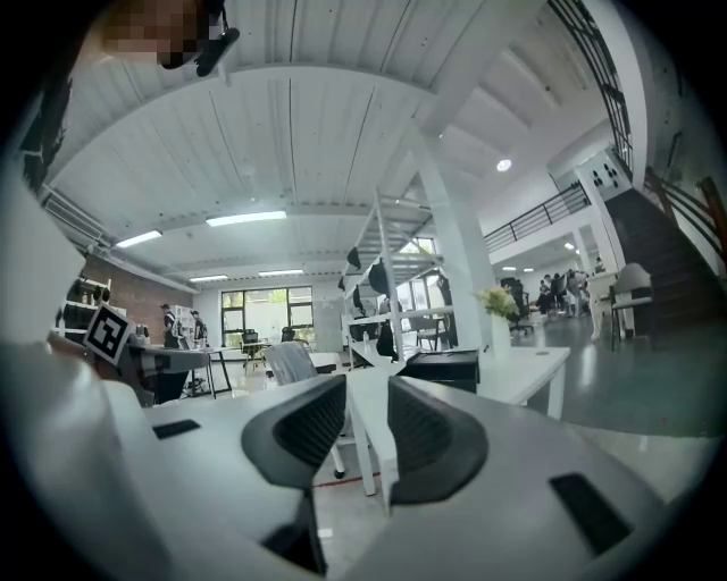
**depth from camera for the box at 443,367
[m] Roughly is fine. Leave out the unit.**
0.5

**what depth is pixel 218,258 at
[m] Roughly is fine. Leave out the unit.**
3.5

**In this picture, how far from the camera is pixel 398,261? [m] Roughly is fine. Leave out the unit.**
1.4

